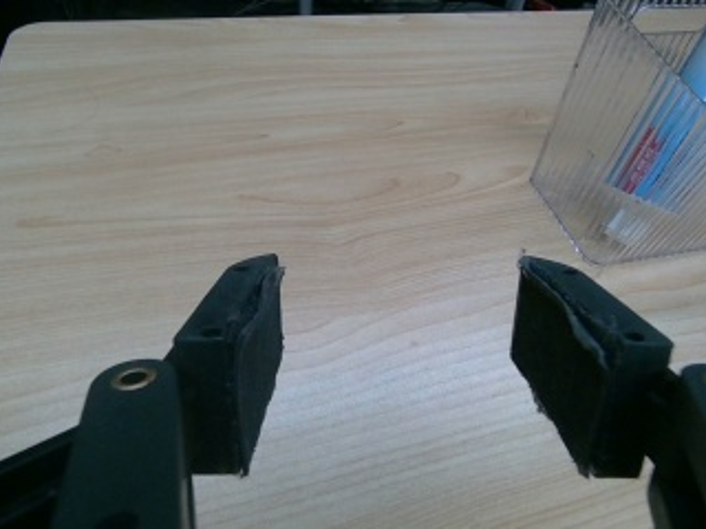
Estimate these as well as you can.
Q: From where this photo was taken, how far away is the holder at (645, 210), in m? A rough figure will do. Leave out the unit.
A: 0.24
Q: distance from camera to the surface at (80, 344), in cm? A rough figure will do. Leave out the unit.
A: 21
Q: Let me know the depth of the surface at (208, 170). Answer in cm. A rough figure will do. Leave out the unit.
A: 30
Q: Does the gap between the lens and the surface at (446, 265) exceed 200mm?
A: yes
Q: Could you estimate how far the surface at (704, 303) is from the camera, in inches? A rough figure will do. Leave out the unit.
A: 10
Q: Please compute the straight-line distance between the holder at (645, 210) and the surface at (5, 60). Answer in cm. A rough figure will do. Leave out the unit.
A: 44
